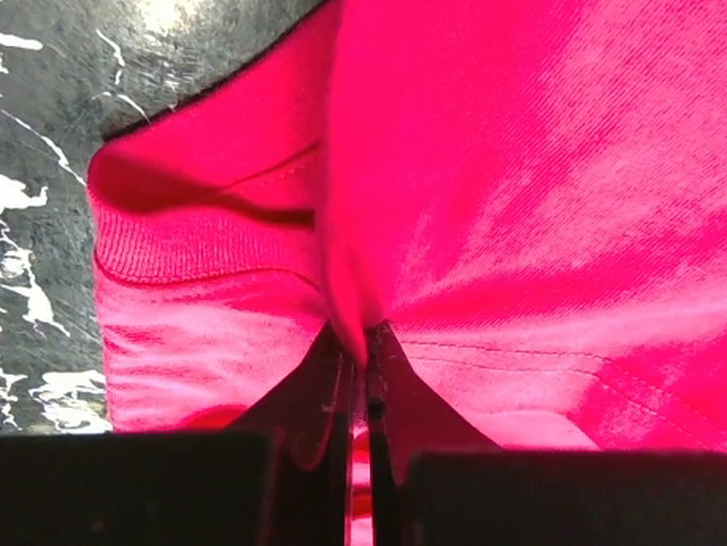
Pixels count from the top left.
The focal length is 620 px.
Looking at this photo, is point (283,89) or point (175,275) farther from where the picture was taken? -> point (175,275)
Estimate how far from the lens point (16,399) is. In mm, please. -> 193
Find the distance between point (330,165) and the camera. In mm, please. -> 108
